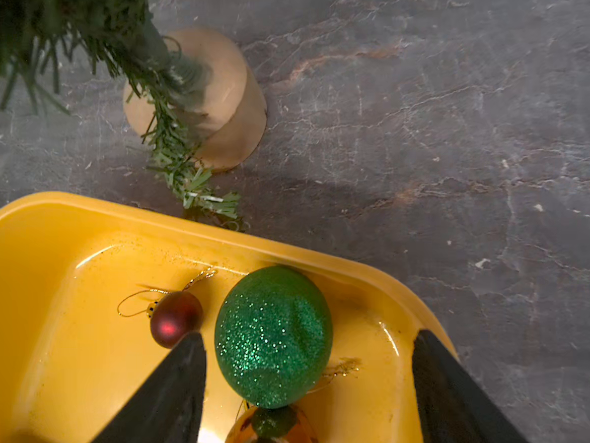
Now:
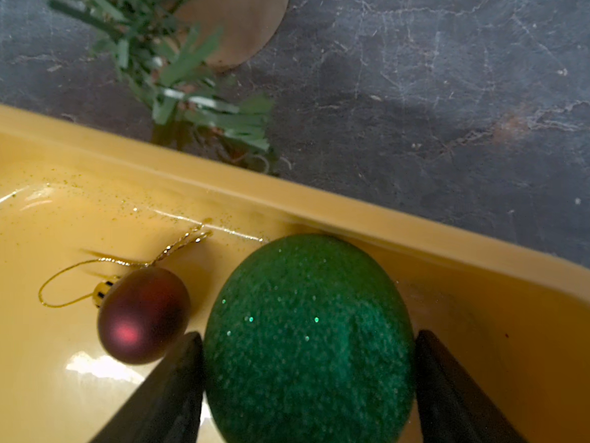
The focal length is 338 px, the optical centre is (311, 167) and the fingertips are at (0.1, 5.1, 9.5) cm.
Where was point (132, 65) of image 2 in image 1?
[174, 183]
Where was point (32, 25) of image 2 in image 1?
[116, 149]
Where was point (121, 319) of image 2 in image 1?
[163, 320]
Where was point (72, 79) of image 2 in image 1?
[138, 180]
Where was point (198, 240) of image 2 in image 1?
[209, 276]
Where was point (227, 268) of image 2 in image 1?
[225, 290]
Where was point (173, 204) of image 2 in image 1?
[195, 254]
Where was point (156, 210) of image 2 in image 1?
[185, 258]
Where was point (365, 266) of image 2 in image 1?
[303, 282]
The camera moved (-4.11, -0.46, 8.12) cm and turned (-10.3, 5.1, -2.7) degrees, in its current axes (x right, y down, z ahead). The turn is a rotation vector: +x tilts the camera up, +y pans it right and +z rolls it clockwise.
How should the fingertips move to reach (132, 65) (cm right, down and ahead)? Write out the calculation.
In image 1: (174, 183)
Lens distortion: small, but non-square pixels can throw off triangulation
Depth by eye ≈ 8.0 cm
Right of the camera ≈ -4.2 cm
Down from the camera ≈ -2.2 cm
Offset = (right, down, depth) − fingertips = (-4.2, -2.2, 8.0) − (0.1, 5.1, 9.5) = (-4.3, -7.3, -1.5) cm
Between the fingers? no
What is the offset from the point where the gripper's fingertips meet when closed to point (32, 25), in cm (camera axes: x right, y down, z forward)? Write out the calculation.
In image 1: (116, 149)
Lens distortion: small, but non-square pixels can throw off triangulation
Depth by eye ≈ 15.1 cm
Right of the camera ≈ -12.5 cm
Down from the camera ≈ -5.9 cm
Offset = (right, down, depth) − fingertips = (-12.5, -5.9, 15.1) − (0.1, 5.1, 9.5) = (-12.6, -11.0, 5.6) cm
Between the fingers? no
